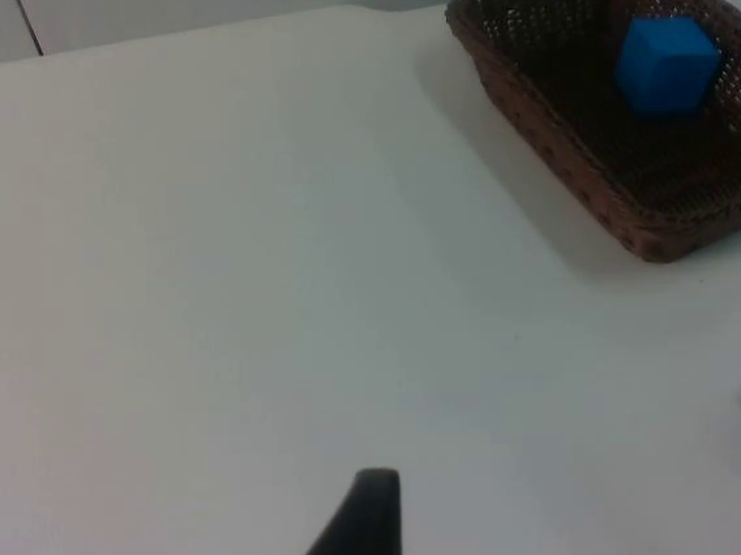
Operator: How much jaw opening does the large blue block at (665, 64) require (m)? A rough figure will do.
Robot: That'd be about 0.07 meters.
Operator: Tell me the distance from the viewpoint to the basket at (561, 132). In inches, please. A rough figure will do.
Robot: 20 inches.
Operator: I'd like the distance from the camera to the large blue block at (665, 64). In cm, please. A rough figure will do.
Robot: Estimated at 57 centimeters.
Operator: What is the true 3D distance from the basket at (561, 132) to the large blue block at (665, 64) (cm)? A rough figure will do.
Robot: It comes to 12 centimeters.
